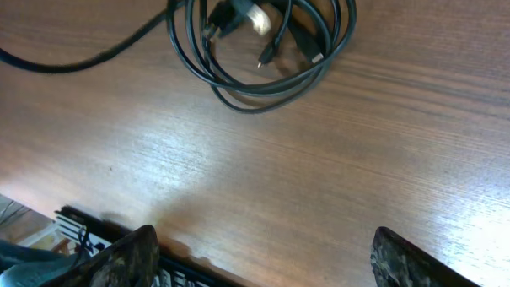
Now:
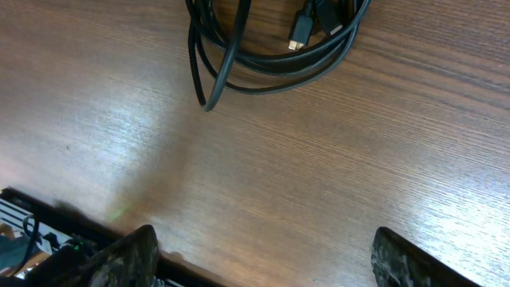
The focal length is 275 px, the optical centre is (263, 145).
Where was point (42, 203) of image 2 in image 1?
[92, 217]
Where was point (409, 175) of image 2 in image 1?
[395, 175]
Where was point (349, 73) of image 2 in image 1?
[330, 91]
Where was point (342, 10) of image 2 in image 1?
[320, 43]
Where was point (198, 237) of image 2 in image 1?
[220, 242]
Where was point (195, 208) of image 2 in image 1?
[216, 215]
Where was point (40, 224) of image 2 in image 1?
[91, 235]
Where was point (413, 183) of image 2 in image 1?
[400, 182]
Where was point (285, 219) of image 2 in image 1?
[292, 221]
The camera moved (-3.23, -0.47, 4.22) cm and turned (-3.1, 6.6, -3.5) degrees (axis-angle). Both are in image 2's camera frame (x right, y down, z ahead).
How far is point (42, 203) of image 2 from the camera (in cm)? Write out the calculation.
In image 1: (92, 217)
Lens distortion: small
With the camera's turn undone = (92, 217) rotated by (3.1, -6.6, 3.5) degrees = (43, 194)
Disparity in y = 194 - 203 = -9 px, too small to triangulate
Depth ≈ 45.3 cm
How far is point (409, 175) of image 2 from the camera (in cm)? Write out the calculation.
In image 1: (395, 175)
Lens distortion: small
With the camera's turn undone = (395, 175) rotated by (3.1, -6.6, 3.5) degrees = (356, 166)
Disparity in x = 356 - 409 = -53 px
Pixels from centre = 356 - 263 = 93 px
Depth = (focal length * move right - pixels from centre * move ahead) / disparity = (275 * (-3.23) - 93 * 4.22) / (-53) = (-888.25 - 392.46) / (-53) = -1280.71 / (-53) = 24.2 cm
